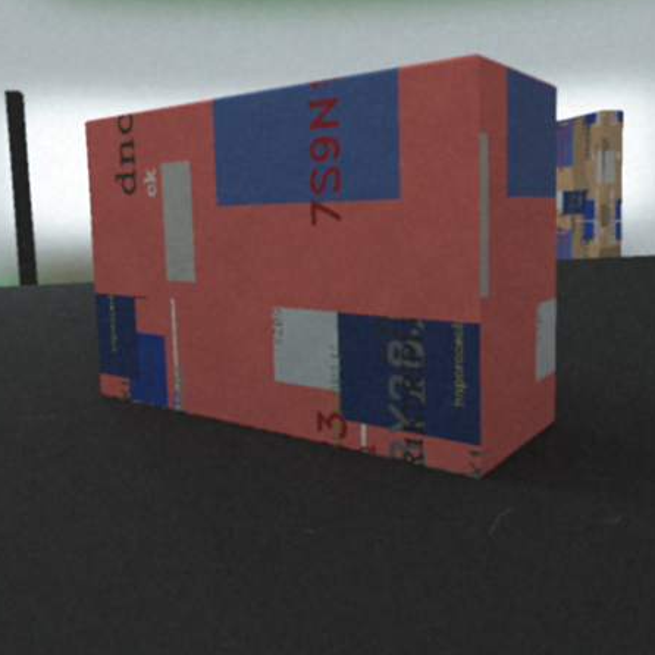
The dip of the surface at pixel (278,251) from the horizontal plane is 90 degrees.
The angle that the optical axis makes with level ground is 9 degrees.
